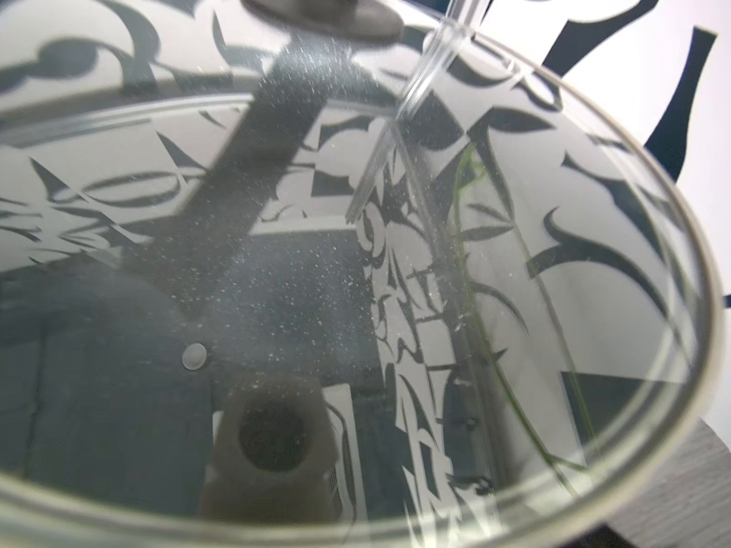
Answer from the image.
### The spot at <614, 25> is less than 20 cm from camera, true?
1: Yes 2: No
2

### The spot at <684, 138> is less than 20 cm from camera, true?
1: Yes 2: No
2

### The spot at <566, 487> is less than 10 cm from camera, true?
1: Yes 2: No
1

### The spot at <533, 456> is less than 30 cm from camera, true?
1: No 2: Yes
2

